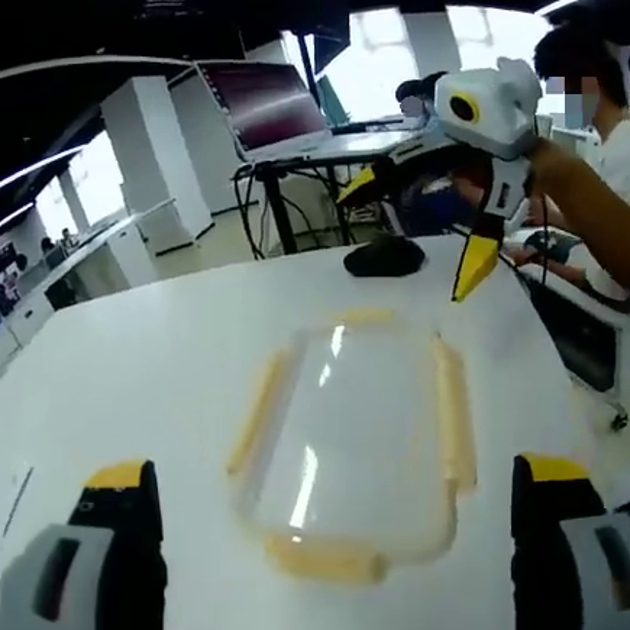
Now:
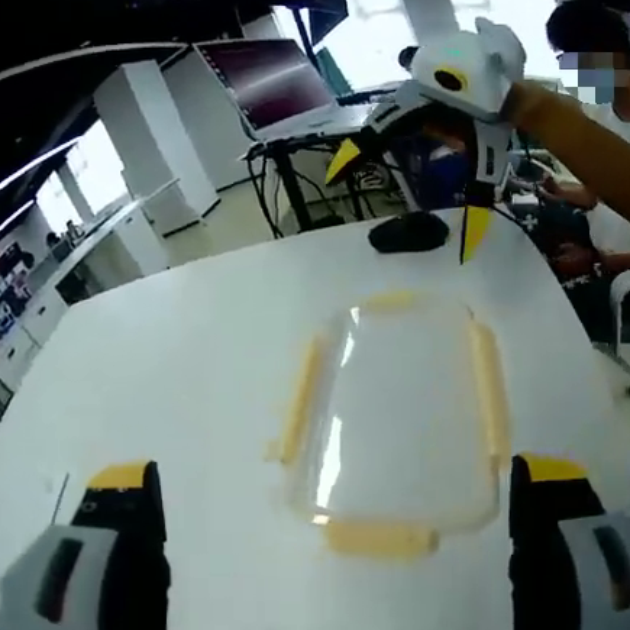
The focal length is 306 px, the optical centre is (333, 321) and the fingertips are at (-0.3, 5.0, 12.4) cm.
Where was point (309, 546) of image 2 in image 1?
[260, 565]
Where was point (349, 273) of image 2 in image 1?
[321, 294]
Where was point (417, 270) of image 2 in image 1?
[390, 294]
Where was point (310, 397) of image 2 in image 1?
[266, 412]
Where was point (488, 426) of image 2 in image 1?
[448, 449]
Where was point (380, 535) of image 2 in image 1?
[328, 558]
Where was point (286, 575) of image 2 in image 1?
[233, 592]
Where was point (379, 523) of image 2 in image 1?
[329, 545]
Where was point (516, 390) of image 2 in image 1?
[483, 415]
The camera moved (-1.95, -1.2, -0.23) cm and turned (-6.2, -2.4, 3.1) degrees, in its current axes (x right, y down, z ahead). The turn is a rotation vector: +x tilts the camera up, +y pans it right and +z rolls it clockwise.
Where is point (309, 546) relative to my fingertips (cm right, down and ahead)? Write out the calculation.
Same point in image 1: (260, 565)
Lens distortion: too large to triangulate
Depth ≈ 15.9 cm
Right of the camera ≈ -1.6 cm
Down from the camera ≈ 14.7 cm
Offset = (right, down, depth) - fingertips = (-1.6, 14.7, 15.9) - (-0.3, 5.0, 12.4) = (-1.3, 9.7, 3.5) cm
Would closing now pinch that exact spot? no
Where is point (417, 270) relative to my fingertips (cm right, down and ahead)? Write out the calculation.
Same point in image 1: (390, 294)
Lens distortion: too large to triangulate
Depth ≈ 32.6 cm
Right of the camera ≈ 9.3 cm
Down from the camera ≈ -5.6 cm
Offset = (right, down, depth) - fingertips = (9.3, -5.6, 32.6) - (-0.3, 5.0, 12.4) = (9.6, -10.6, 20.2) cm
Would closing now pinch that exact spot? no
